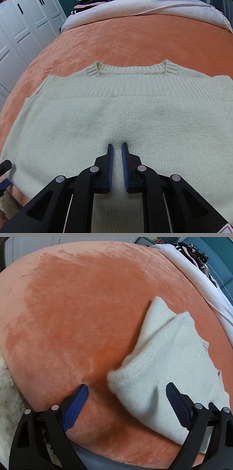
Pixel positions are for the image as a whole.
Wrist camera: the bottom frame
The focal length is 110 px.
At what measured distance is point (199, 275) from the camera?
1.615 feet

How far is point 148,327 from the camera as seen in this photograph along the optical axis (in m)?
0.151

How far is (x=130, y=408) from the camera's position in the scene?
99 millimetres

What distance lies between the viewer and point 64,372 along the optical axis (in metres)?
0.104

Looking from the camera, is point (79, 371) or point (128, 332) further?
point (128, 332)

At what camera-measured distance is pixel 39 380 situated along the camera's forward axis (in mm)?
90

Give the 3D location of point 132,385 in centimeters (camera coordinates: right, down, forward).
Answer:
(1.4, 2.9, 9.6)

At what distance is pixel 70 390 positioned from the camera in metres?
0.101

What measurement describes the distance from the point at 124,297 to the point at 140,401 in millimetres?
166

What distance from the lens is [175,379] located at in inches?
5.63

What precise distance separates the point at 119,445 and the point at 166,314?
0.221 meters

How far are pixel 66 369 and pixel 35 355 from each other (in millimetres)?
40

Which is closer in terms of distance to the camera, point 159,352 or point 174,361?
point 159,352

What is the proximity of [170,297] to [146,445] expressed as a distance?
35.8 centimetres

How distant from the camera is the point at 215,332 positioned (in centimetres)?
42.2

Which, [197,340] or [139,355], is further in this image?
[197,340]

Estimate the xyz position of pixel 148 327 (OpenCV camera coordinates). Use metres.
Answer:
(0.046, -0.038, 0.152)

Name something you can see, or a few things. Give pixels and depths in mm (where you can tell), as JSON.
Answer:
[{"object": "cream sweater", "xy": [162, 353]}, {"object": "orange blanket", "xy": [76, 308], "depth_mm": 131}, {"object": "pale pink sheet", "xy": [207, 289], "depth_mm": 525}]
